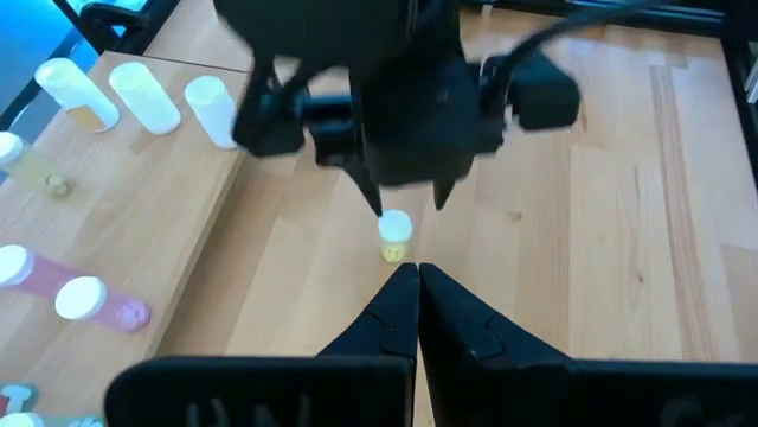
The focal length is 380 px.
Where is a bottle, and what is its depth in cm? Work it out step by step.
Position in the image: (394, 235)
Endpoints: (379, 236), (411, 236)
Span in pixels = 411 - 379 = 32 px
Physical span ~ 2.5 cm
Depth = focal length * physical span / span in pixels = 380 * 2.5 / 32 = 29.7 cm
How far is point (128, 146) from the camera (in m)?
0.36
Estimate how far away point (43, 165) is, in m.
0.32
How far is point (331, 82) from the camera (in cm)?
45.3
